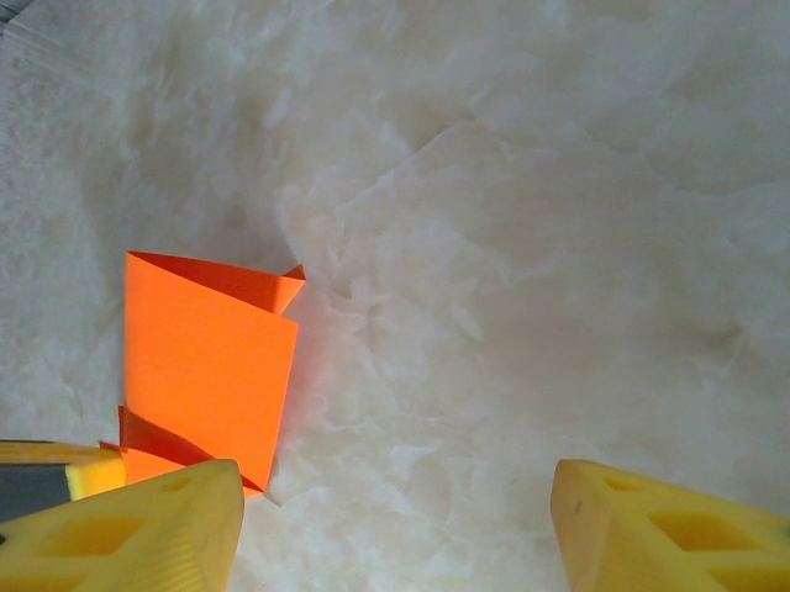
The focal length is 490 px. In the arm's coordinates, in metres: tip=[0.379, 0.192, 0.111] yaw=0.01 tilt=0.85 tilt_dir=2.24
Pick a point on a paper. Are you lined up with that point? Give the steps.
Paper: at (210, 339)
Going straight down, the gripper lands at: (555, 440)
Error right in the image ≈ -0.148 m
Error up in the image ≈ 0.042 m
Image right, in the arm's axes = (cos(yaw), sin(yaw)) = (cos(0.01), sin(0.01)) = (1.000, 0.010)
Image up, in the arm's axes = (-sin(yaw), cos(yaw)) = (-0.010, 1.000)
Move = error right · image right + error up · image up = -0.148 · (1.000, 0.010) + 0.042 · (-0.010, 1.000) = (-0.148, 0.041) m
Goal = tip + move = (0.379, 0.192) + (-0.148, 0.041) = (0.231, 0.233) m
Length of the move = √((-0.148)² + 0.041²) = 0.154 m
Lined up (within 0.02 m)? 0.154 ≥ 0.02, so no
